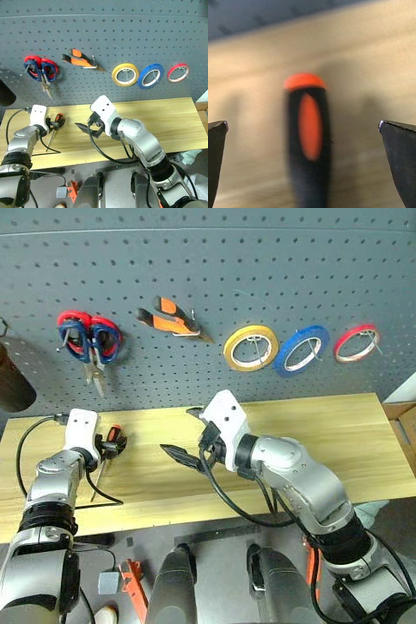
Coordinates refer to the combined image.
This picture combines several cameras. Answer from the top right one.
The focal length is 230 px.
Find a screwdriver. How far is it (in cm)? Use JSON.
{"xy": [309, 143], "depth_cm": 11.9}
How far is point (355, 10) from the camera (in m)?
0.165
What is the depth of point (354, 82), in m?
0.146
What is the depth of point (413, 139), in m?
0.080
